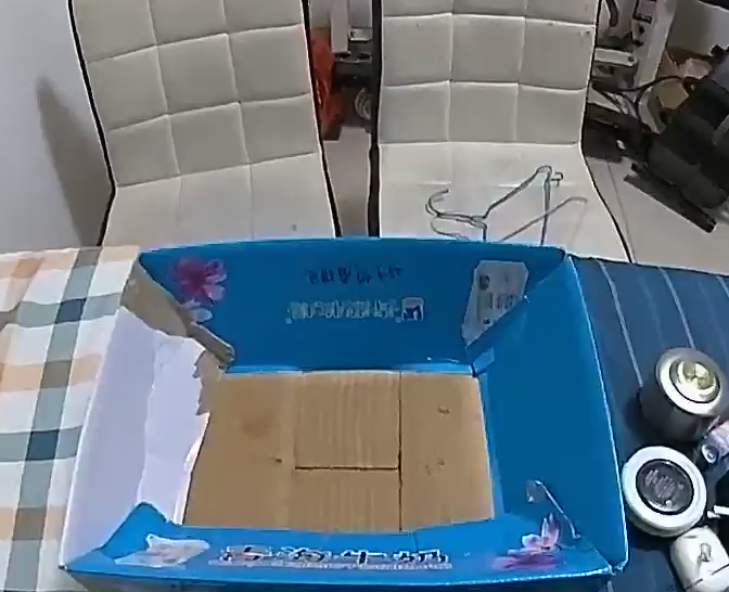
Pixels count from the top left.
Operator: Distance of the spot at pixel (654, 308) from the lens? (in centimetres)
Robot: Around 61.0cm.
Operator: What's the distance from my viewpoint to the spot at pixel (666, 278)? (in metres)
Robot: I'd estimate 0.635m.
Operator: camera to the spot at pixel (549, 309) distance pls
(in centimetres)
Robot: Looks like 49.3cm.
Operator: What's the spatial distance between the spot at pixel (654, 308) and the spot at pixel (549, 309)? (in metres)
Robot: It's about 0.184m.
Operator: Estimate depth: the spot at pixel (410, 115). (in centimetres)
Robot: About 123.6cm.
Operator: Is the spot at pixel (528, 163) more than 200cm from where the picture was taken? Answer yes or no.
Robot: No
